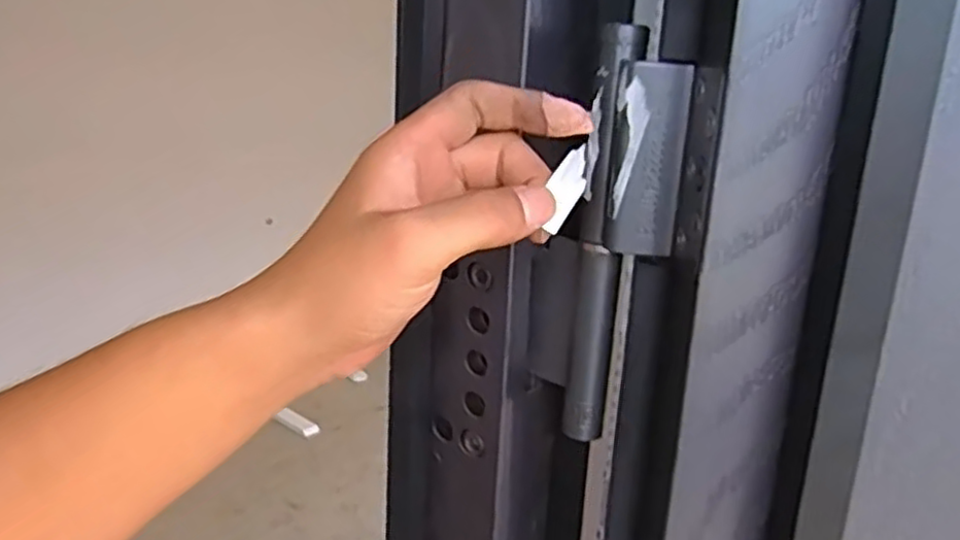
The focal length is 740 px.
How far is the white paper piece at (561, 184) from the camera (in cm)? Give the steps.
Edges: (584, 143), (550, 235)
True size ≈ 4.1 cm
Size in pixels = sqrt((584 - 550)^2 + (235 - 143)^2) = 98 px
Distance from the camera = focal length * true size / size in pixels = 740 * 4.1 / 98 = 31.0 cm
